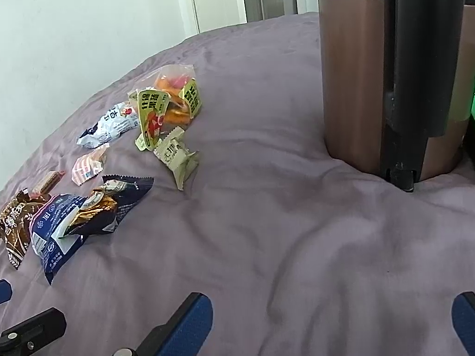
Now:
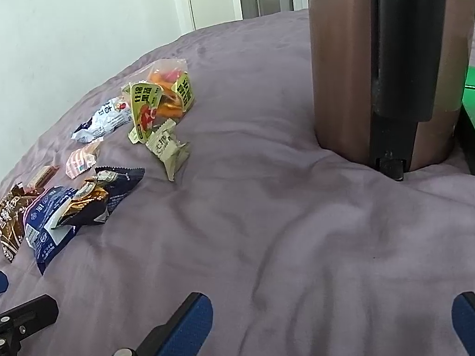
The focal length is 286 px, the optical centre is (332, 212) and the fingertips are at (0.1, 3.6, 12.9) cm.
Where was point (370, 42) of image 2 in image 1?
[383, 53]
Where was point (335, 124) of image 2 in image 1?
[346, 135]
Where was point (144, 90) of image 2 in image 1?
[152, 97]
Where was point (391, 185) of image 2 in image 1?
[402, 198]
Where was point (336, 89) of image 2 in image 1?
[347, 101]
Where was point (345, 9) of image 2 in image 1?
[357, 19]
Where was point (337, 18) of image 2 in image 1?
[350, 28]
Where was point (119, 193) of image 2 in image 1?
[128, 202]
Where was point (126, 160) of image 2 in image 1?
[134, 168]
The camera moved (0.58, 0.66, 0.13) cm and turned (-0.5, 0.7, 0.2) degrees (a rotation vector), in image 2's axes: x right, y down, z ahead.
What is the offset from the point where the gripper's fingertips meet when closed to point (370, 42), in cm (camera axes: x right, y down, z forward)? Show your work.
In image 1: (383, 53)
Lens distortion: too large to triangulate
Estimated depth: about 15.6 cm
Right of the camera: about 2.4 cm
Down from the camera: about -10.7 cm
Offset = (right, down, depth) - fingertips = (2.4, -10.7, 15.6) - (0.1, 3.6, 12.9) = (2.3, -14.3, 2.7) cm
Between the fingers? no
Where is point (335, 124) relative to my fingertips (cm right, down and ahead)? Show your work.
In image 1: (346, 135)
Lens distortion: small
Corrected for the turn = (346, 135) rotated by (0.5, -0.7, -0.2) degrees = (342, 132)
Shift in y = 132 - 124 = 8 px, too small to triangulate
Estimated depth: about 22.5 cm
Right of the camera: about 0.3 cm
Down from the camera: about -7.2 cm
Offset = (right, down, depth) - fingertips = (0.3, -7.2, 22.5) - (0.1, 3.6, 12.9) = (0.2, -10.8, 9.6) cm
Between the fingers? no
